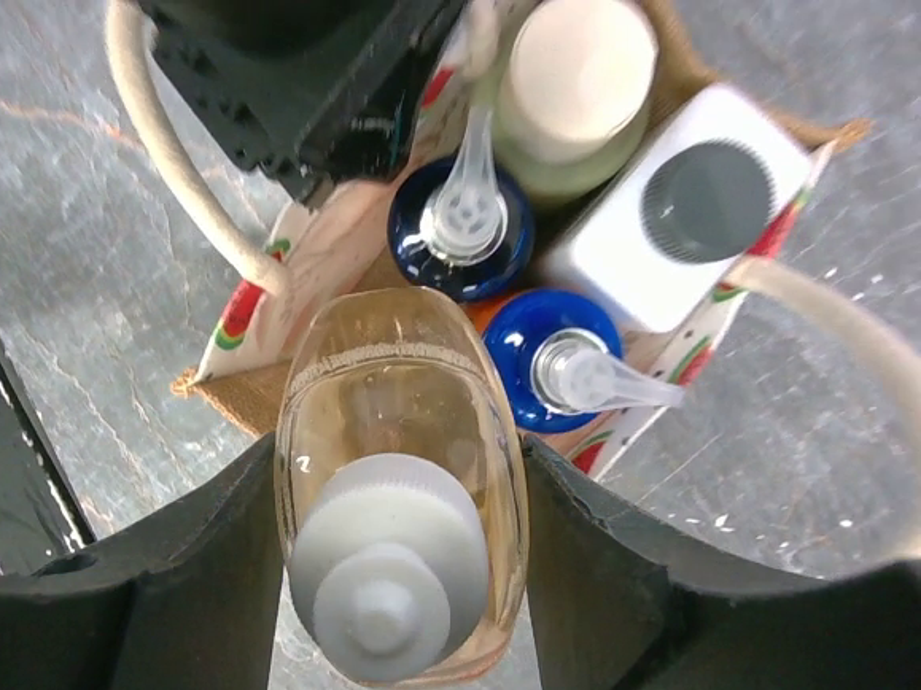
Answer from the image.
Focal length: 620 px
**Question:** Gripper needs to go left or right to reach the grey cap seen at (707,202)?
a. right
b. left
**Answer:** a

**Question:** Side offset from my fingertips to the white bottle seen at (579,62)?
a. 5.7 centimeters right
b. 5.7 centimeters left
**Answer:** a

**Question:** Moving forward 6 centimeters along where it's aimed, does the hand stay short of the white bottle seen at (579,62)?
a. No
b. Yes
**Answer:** b

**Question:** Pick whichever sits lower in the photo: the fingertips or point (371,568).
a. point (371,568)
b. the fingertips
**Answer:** a

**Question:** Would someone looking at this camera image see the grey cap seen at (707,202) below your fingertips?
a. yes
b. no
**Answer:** b

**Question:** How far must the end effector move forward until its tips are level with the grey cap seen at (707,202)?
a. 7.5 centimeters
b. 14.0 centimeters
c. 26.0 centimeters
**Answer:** a

